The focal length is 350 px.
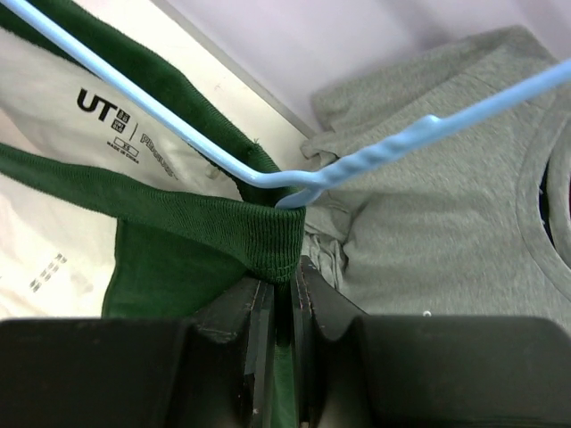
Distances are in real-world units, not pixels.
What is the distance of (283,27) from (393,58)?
6.66 inches

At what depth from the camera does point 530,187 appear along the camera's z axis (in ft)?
1.07

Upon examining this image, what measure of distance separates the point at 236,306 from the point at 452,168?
368 mm

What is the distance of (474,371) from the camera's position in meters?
0.03

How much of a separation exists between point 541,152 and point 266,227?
1.083 ft

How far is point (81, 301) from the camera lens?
32.7 centimetres

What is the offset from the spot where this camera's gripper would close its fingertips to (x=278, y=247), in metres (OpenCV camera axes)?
(-0.001, -0.010, -0.038)

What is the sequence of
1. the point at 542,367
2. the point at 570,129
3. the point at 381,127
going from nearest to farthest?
the point at 542,367
the point at 570,129
the point at 381,127

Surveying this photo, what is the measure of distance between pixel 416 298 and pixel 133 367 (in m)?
0.44

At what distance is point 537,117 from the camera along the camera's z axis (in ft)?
1.07

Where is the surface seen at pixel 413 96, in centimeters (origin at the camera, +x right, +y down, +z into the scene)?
(16.4, -14.5, 43.7)

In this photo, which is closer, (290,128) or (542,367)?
(542,367)

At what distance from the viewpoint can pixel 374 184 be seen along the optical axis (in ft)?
1.53

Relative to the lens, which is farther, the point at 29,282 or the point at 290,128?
the point at 290,128

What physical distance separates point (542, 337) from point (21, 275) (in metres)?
0.39

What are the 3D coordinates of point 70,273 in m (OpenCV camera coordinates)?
(-0.196, 0.056, 0.322)

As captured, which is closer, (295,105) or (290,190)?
(290,190)

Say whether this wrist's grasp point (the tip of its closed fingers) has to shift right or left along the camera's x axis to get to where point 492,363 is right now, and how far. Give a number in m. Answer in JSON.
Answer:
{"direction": "right", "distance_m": 0.018}

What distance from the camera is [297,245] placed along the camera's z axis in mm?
113

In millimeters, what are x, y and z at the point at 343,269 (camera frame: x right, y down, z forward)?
(94, 89, 545)

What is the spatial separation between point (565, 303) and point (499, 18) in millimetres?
322

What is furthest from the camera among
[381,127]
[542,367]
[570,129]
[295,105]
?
[295,105]

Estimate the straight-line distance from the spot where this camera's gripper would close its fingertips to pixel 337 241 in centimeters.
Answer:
42.5

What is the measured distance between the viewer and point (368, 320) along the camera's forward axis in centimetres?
3.4

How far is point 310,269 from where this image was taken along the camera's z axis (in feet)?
0.39

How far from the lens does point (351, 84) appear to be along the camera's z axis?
1.740ft

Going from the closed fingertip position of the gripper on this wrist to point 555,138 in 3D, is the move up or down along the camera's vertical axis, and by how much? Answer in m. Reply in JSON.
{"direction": "up", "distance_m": 0.088}
